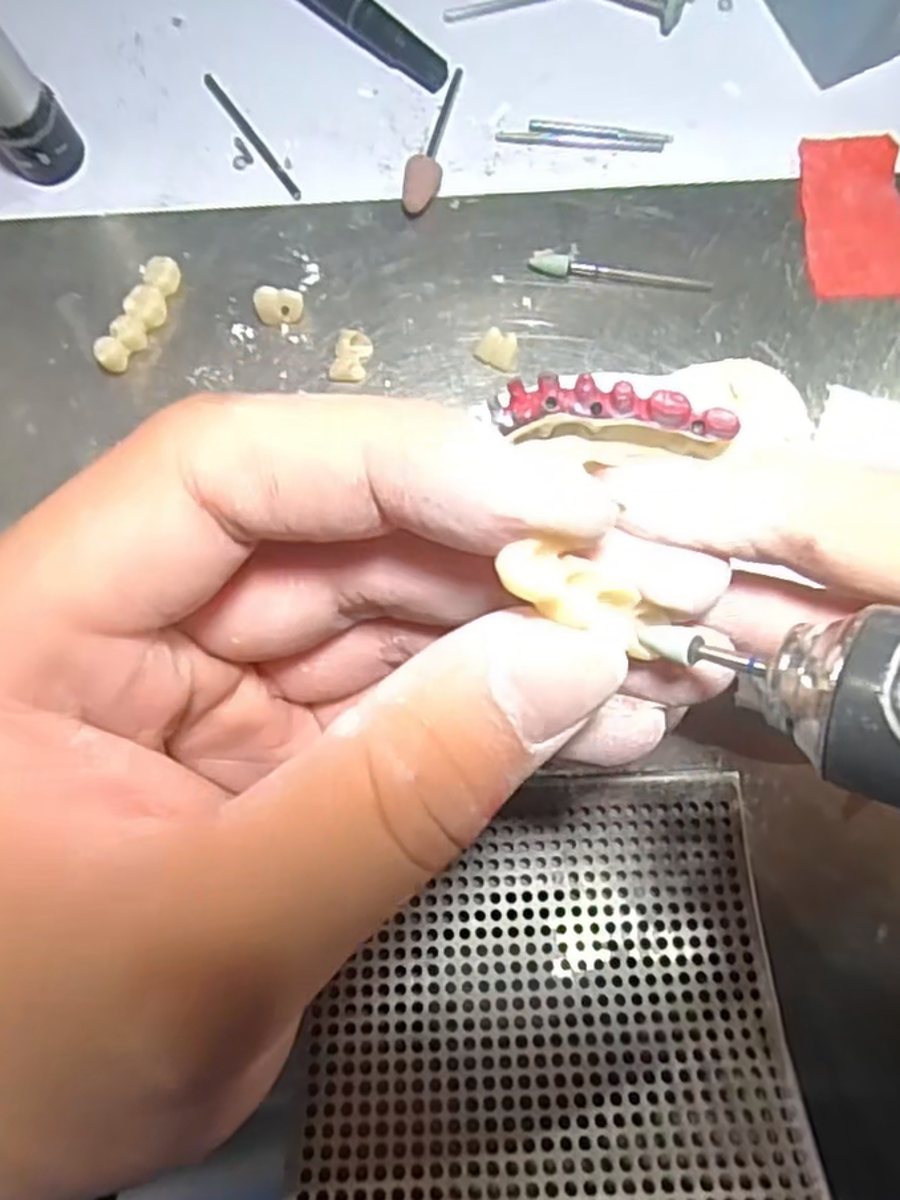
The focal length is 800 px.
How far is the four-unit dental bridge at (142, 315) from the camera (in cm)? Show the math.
Opposite edges: (175, 260), (106, 371)
Real size: about 3.4 cm
Apparent size = sqrt((175 - 106)^2 + (371 - 260)^2) = 131 px
Depth = focal length * real size / apparent size = 800 * 3.4 / 131 = 20.8 cm
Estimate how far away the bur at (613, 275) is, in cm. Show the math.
Opposite edges: (527, 259), (704, 293)
Real size: about 4.6 cm
Apparent size = sqrt((704 - 527)^2 + (293 - 259)^2) = 180 px
Depth = focal length * real size / apparent size = 800 * 4.6 / 180 = 20.4 cm
